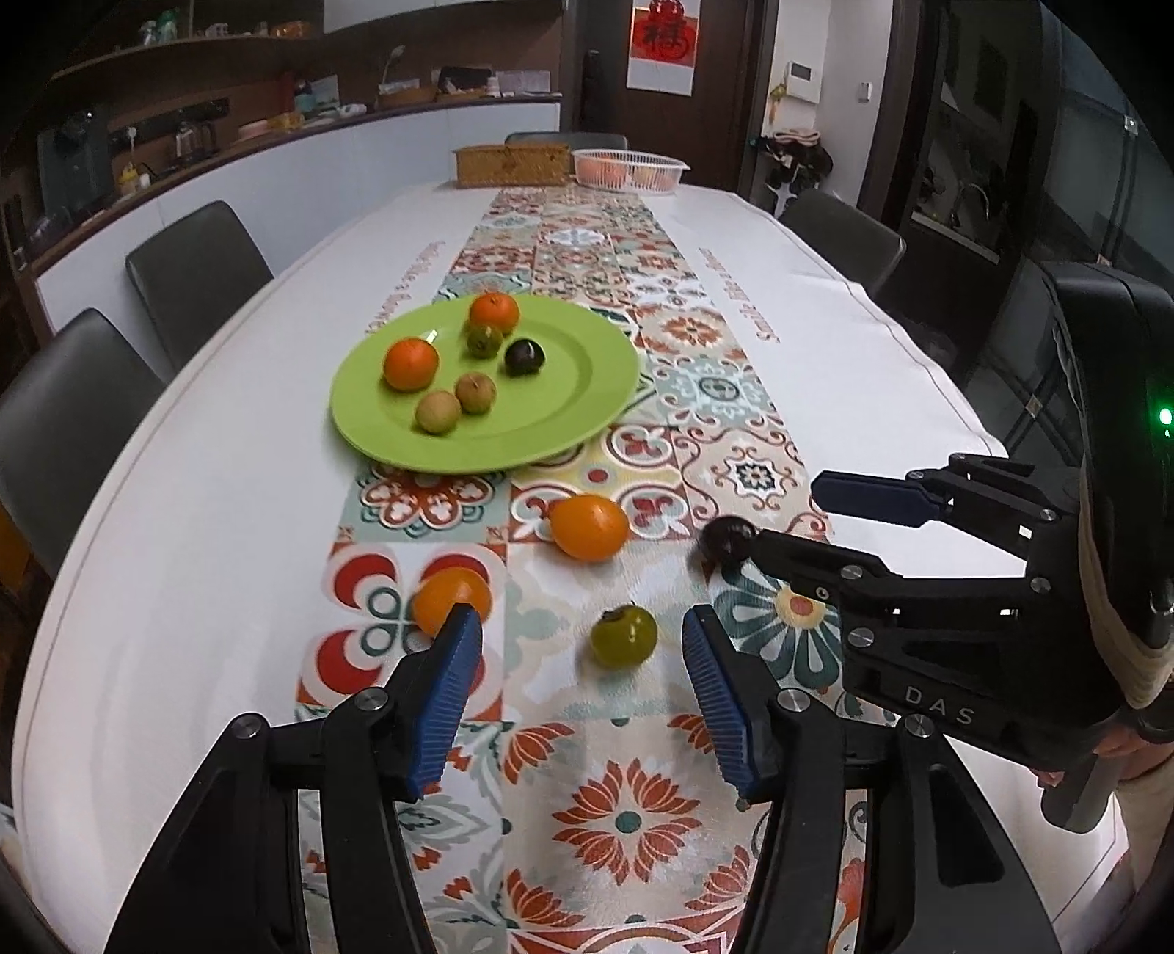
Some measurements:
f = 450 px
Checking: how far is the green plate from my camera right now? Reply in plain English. Approximately 276 mm.
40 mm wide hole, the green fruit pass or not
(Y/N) Y
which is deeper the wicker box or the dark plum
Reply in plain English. That would be the wicker box.
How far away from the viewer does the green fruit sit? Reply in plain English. 175 mm or so.
